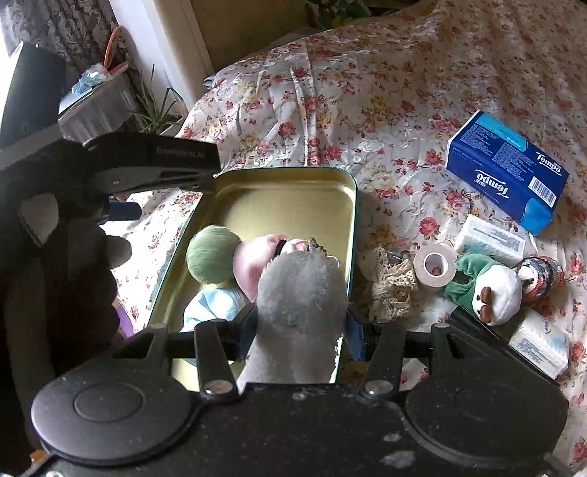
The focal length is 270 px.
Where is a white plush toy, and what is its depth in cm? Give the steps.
Position in the image: (302, 302)
Opposite edges: (258, 316), (341, 334)
Span in the image = √((341 − 258)² + (334 − 316)²) = 85 px
Physical span ≈ 4.0 cm
Distance from the camera = focal length × physical span / span in the image = 270 × 4.0 / 85 = 12.7 cm
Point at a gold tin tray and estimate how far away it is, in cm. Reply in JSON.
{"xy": [304, 202], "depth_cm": 34.4}
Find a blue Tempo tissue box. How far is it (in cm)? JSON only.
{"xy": [490, 156], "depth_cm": 25.1}
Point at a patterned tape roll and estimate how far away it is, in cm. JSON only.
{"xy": [435, 269], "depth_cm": 26.3}
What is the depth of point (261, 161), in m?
0.40
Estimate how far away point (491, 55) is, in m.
0.40
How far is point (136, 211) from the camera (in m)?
0.22
